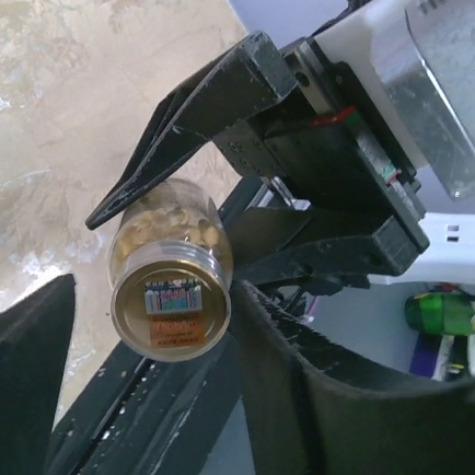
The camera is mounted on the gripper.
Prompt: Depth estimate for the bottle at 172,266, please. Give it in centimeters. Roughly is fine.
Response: 14

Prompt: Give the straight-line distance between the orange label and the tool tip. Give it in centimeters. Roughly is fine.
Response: 2

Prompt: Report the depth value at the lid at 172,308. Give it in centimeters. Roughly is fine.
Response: 14

